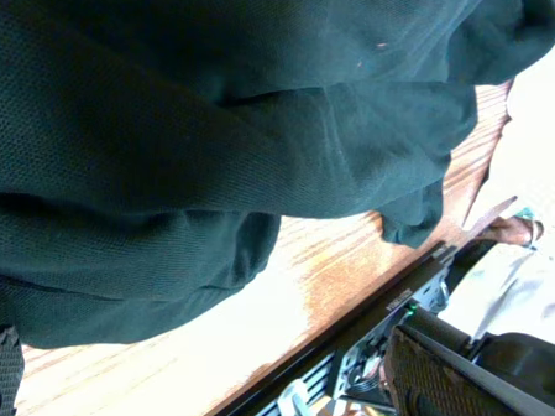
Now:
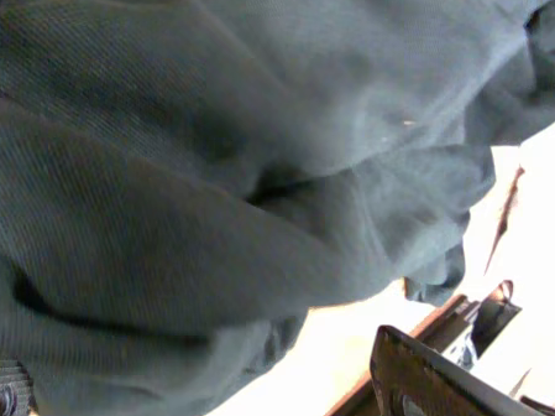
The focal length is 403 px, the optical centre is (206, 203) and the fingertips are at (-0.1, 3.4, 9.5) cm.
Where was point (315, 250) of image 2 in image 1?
[267, 150]
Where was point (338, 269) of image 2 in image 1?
[290, 168]
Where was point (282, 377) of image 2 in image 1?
[251, 299]
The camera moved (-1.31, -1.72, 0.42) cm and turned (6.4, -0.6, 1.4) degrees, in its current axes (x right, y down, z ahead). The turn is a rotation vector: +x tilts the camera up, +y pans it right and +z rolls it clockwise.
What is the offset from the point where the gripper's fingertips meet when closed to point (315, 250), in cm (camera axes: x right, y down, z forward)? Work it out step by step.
Match in image 1: (267, 150)
Lens distortion: small
With the camera's turn undone = (267, 150) rotated by (-6.4, 0.6, -1.4) degrees = (270, 194)
Parallax in y = 194 - 250 = -56 px
Pixels from centre = 194 - 203 = -9 px
Depth = (focal length · move down - pixels from centre · move ahead) / parallax = (403 · (-1.72) - (-9) · 0.42) / (-56) = (-693.16 - (-3.78)) / (-56) = -689.38 / (-56) = 12.3 cm
Right of the camera = (x - centre x) · depth / focal length = (315 - 206) · 12.3 / 403 = 3.3 cm
Down from the camera = (y - centre y) · depth / focal length = (250 - 203) · 12.3 / 403 = 1.4 cm
From the fingertips = (right, down, depth) - fingertips = (3.3, 1.4, 12.3) - (-0.1, 3.4, 9.5) = (3.4, -2.0, 2.8) cm
Between the fingers? no
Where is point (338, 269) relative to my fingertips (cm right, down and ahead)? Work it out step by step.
Match in image 1: (290, 168)
Lens distortion: small
With the camera's turn undone = (290, 168) rotated by (-6.4, 0.6, -1.4) degrees = (294, 211)
Parallax in y = 211 - 269 = -58 px
Pixels from centre = 211 - 203 = 8 px
Depth = (focal length · move down - pixels from centre · move ahead) / parallax = (403 · (-1.72) - 8 · 0.42) / (-58) = (-693.16 - 3.36) / (-58) = -696.52 / (-58) = 12.0 cm
Right of the camera = (x - centre x) · depth / focal length = (338 - 206) · 12.0 / 403 = 3.9 cm
Down from the camera = (y - centre y) · depth / focal length = (269 - 203) · 12.0 / 403 = 2.0 cm
From the fingertips = (right, down, depth) - fingertips = (3.9, 2.0, 12.0) - (-0.1, 3.4, 9.5) = (4.0, -1.4, 2.5) cm
Between the fingers? no
